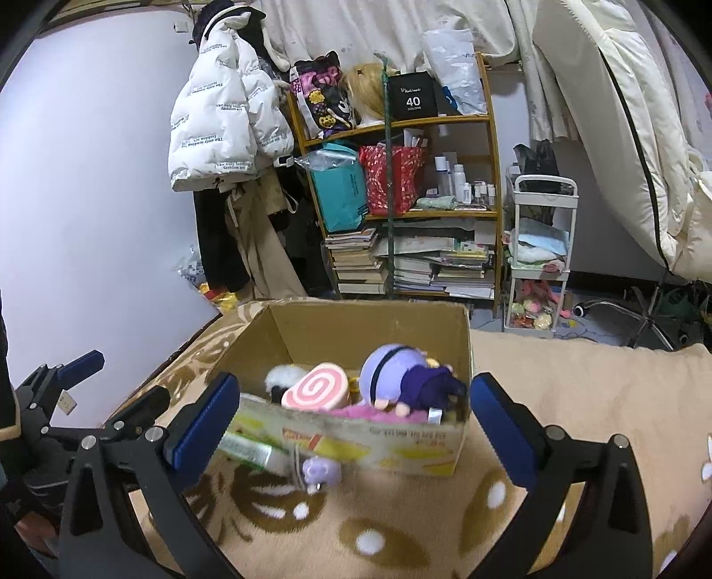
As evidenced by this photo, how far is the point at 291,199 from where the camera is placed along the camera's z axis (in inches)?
43.86

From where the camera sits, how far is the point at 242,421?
0.25 m

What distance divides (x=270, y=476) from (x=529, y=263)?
2.690 feet

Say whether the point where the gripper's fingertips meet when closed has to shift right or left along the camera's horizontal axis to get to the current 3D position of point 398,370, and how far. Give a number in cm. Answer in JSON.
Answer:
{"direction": "right", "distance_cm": 3.6}

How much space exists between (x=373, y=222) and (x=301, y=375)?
0.82 meters

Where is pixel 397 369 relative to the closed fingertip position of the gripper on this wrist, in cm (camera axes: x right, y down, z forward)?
(3.6, 2.8, 10.5)

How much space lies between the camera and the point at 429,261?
40.38 inches

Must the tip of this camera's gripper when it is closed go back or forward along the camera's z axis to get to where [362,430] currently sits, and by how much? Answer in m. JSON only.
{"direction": "forward", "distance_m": 0.060}

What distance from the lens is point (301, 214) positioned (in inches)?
45.53

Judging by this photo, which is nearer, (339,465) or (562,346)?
(339,465)

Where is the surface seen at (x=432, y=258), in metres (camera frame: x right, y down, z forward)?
(0.291, -0.142, 1.006)

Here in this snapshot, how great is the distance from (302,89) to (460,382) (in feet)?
3.25

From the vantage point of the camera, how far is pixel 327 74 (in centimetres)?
73.8

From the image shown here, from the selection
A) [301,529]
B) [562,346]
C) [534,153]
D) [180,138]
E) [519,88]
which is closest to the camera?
[301,529]

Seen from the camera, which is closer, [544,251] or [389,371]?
[389,371]

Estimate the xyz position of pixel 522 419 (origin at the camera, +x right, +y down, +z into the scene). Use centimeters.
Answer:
(5.3, 4.0, 7.0)

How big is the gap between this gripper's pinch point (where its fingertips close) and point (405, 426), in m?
0.08

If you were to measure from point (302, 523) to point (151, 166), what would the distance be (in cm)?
136.6

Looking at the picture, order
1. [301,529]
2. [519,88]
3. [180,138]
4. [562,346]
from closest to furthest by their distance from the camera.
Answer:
[301,529], [562,346], [180,138], [519,88]

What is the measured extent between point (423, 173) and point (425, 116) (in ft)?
0.80

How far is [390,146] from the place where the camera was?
78.5 cm

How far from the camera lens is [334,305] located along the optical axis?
0.32m

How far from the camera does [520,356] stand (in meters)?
0.33

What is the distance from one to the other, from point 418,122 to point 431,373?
2.703 ft

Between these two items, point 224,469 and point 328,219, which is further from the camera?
point 328,219

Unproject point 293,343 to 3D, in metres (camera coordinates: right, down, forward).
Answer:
(-0.086, 0.066, 0.371)

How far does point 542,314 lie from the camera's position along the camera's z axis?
829 millimetres
